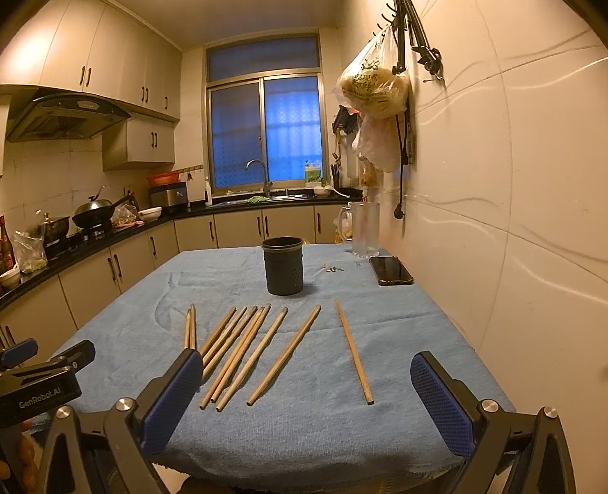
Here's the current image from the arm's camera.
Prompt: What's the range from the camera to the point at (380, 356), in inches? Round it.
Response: 12 in

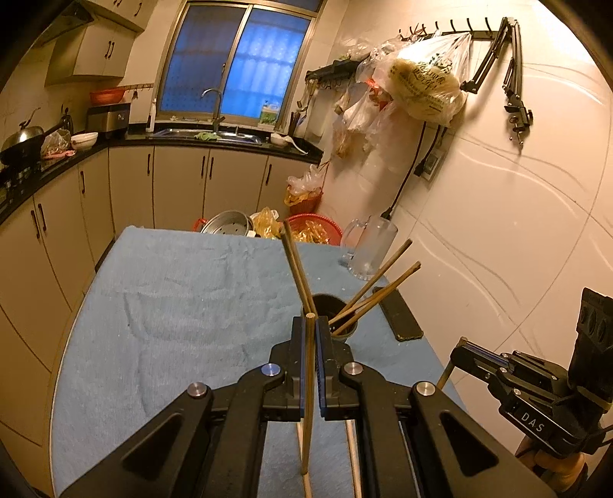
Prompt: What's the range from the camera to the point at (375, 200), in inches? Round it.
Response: 35 in

